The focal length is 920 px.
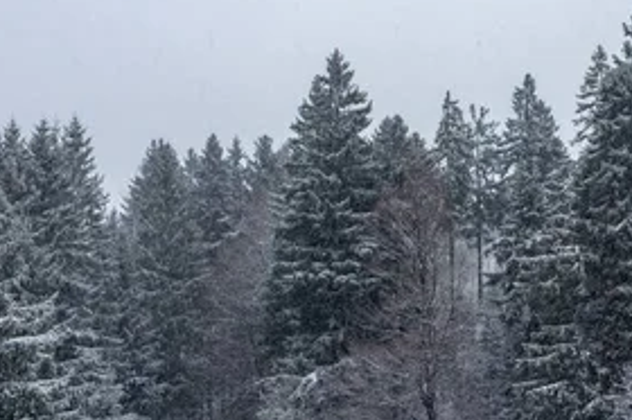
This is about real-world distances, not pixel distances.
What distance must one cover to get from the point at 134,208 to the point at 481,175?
27.7 meters

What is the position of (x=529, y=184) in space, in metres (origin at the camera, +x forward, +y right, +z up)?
(42.01, 9.95, 1.22)

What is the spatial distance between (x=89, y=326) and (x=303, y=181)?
1093cm

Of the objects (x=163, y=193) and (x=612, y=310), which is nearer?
(x=612, y=310)

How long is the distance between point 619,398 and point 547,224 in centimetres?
965

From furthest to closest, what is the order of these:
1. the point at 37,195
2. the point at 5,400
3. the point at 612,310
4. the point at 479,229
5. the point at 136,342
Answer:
1. the point at 479,229
2. the point at 136,342
3. the point at 37,195
4. the point at 612,310
5. the point at 5,400

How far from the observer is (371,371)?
116 ft

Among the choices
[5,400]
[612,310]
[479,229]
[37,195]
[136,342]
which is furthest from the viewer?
[479,229]

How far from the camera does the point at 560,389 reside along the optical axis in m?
32.4

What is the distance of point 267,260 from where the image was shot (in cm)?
4996

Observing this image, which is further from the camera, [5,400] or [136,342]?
[136,342]

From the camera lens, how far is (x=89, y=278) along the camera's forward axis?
1672 inches

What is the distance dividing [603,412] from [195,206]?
3319cm

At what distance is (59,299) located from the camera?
38.2m

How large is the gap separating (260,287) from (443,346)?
12584 mm

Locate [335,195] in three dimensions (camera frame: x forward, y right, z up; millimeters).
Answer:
(39583, 856, 627)

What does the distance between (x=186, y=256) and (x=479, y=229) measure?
19742 millimetres

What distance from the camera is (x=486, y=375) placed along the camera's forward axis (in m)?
41.7

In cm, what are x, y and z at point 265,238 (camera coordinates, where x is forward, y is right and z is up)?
(5303, -285, -163)

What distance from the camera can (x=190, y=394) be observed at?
1926 inches

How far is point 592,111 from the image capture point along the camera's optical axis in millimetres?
34628

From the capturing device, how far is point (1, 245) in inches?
997

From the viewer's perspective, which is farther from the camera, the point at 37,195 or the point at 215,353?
the point at 215,353
